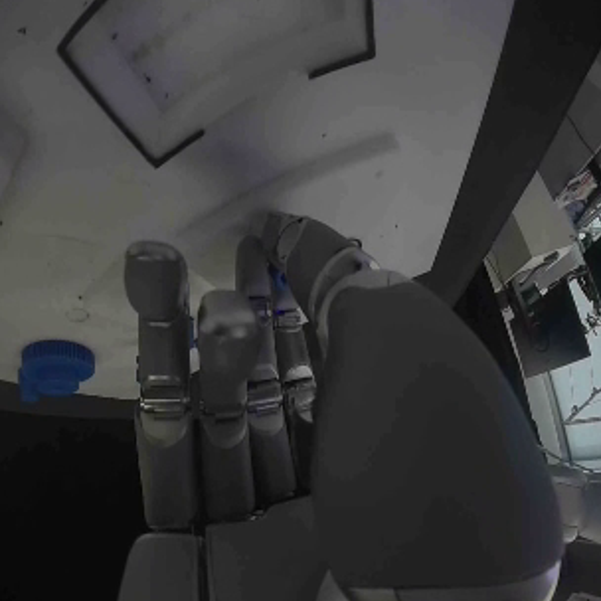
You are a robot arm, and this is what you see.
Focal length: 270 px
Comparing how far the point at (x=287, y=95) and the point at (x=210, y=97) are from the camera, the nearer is the point at (x=210, y=97).
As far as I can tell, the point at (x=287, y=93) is 8.4cm from the camera.
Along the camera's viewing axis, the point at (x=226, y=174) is 10.5cm out.
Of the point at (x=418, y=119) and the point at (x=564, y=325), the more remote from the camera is the point at (x=564, y=325).
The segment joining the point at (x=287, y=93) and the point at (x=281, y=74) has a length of 2.3cm.
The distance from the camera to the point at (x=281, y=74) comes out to 6.2cm.
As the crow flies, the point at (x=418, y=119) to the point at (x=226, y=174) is 8.4cm.
